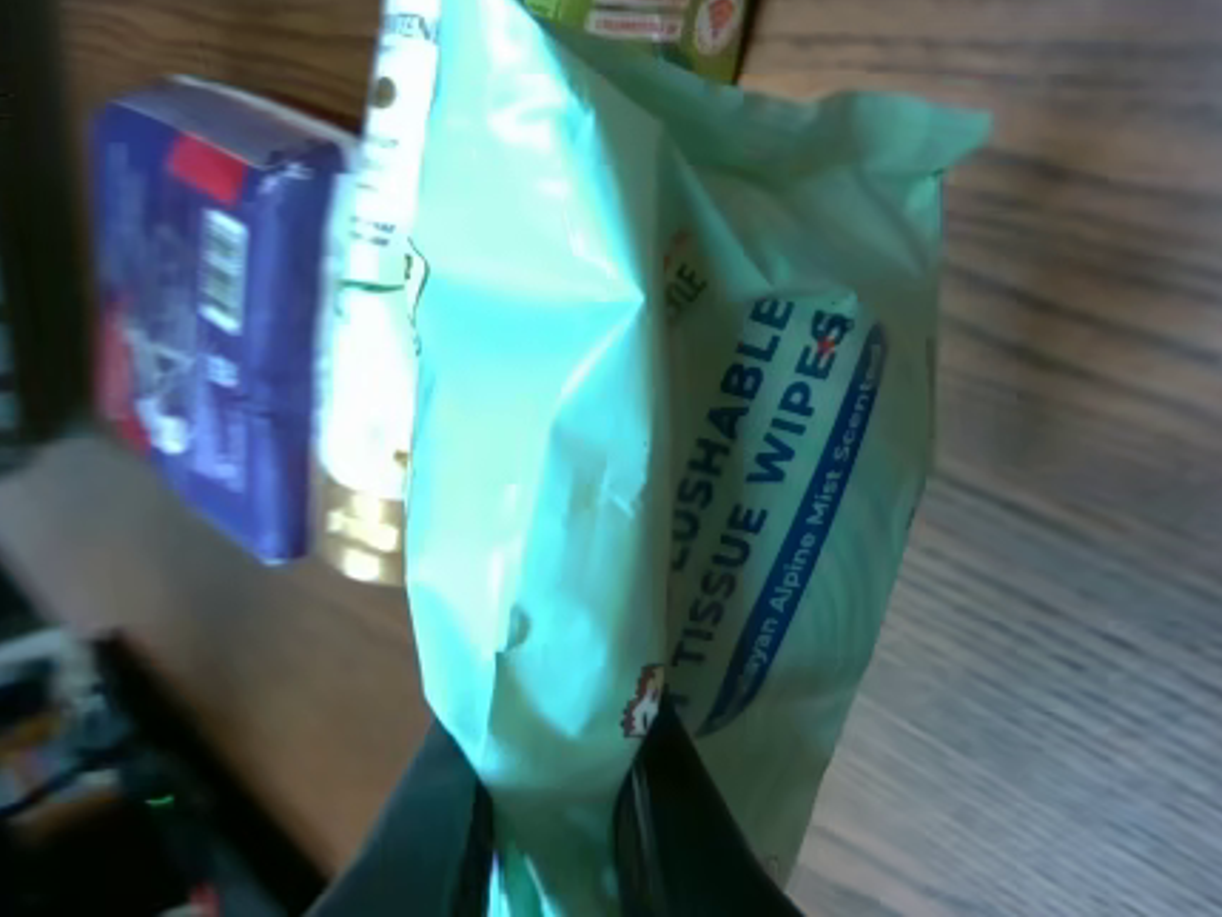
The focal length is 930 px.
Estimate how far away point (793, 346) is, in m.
0.09
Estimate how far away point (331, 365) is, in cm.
25.2
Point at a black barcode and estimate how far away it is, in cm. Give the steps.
Pixel: (223, 252)
Opposite edges: (221, 325), (226, 214)
Size in the image = √((226 - 221)² + (325 - 214)²) = 111 px
Physical size ≈ 3.2 cm
Depth = focal length · physical size / size in the image = 930 · 3.2 / 111 = 26.8 cm
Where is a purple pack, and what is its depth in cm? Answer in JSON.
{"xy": [215, 163], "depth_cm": 25.8}
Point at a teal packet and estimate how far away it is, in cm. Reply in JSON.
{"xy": [710, 348], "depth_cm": 8.3}
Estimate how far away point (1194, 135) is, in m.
0.14
